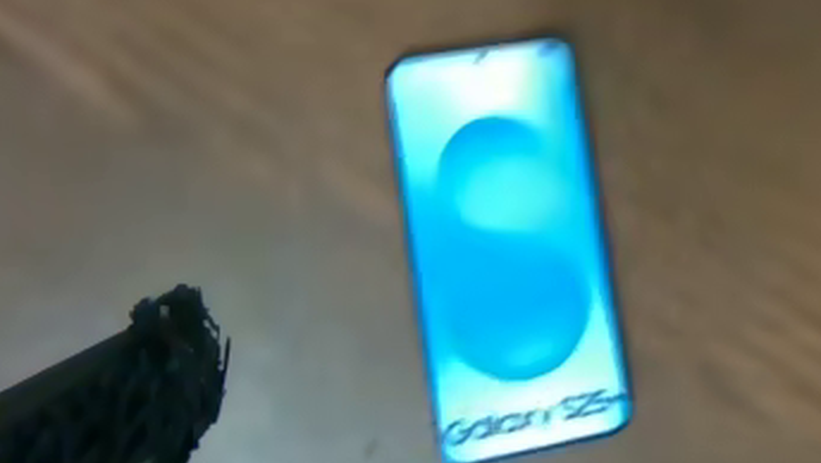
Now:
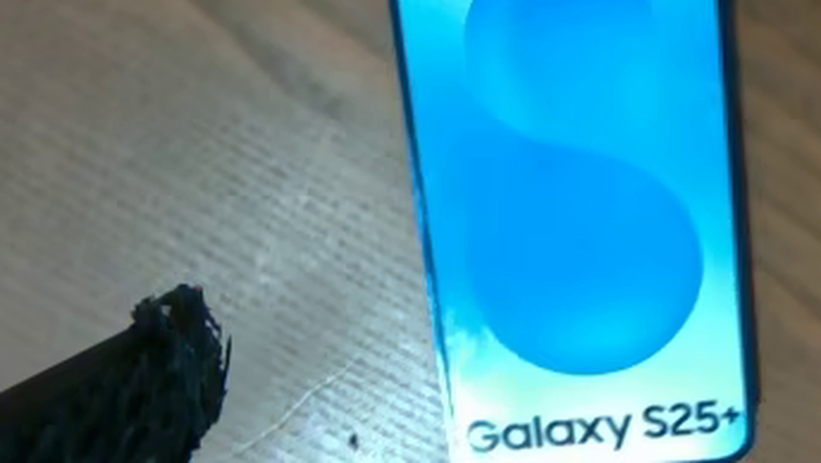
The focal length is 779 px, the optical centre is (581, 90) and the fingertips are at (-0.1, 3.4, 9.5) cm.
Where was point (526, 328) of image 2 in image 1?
[484, 350]
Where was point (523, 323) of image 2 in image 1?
[483, 347]
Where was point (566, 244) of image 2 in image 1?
[506, 295]
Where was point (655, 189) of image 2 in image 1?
[555, 258]
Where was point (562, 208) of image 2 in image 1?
[502, 273]
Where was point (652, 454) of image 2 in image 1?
[567, 432]
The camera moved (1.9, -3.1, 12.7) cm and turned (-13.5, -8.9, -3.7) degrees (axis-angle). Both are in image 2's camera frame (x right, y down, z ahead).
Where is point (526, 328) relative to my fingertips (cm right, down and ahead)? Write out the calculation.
Match in image 1: (484, 350)
Lens distortion: small
With the camera's turn undone = (484, 350) rotated by (13.5, 8.9, 3.7) degrees = (598, 154)
Parallax in y = 154 − 328 = -174 px
Pixels from centre = 154 − 90 = 64 px
Depth = (focal length × move down − pixels from centre × move ahead) / parallax = (779 × (-3.1) − 64 × 12.7) / (-174) = (-2414.9 − 812.8) / (-174) = -3227.7 / (-174) = 18.6 cm
Right of the camera = (x − centre x) × depth / focal length = (526 − 581) × 18.6 / 779 = -1.3 cm
Down from the camera = (y − centre y) × depth / focal length = (328 − 90) × 18.6 / 779 = 5.7 cm
From the fingertips = (right, down, depth) − fingertips = (-1.3, 5.7, 18.6) − (-0.1, 3.4, 9.5) = (-1.2, 2.3, 9.1) cm
Between the fingers? no
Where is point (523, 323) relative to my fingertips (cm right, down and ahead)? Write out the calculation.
Match in image 1: (483, 347)
Lens distortion: small
With the camera's turn undone = (483, 347) rotated by (13.5, 8.9, 3.7) degrees = (597, 151)
Parallax in y = 151 − 323 = -172 px
Pixels from centre = 151 − 90 = 61 px
Depth = (focal length × move down − pixels from centre × move ahead) / parallax = (779 × (-3.1) − 61 × 12.7) / (-172) = (-2414.9 − 774.7) / (-172) = -3189.6 / (-172) = 18.5 cm
Right of the camera = (x − centre x) × depth / focal length = (523 − 581) × 18.5 / 779 = -1.4 cm
Down from the camera = (y − centre y) × depth / focal length = (323 − 90) × 18.5 / 779 = 5.5 cm
From the fingertips = (right, down, depth) − fingertips = (-1.4, 5.5, 18.5) − (-0.1, 3.4, 9.5) = (-1.3, 2.1, 9.0) cm
Between the fingers? no
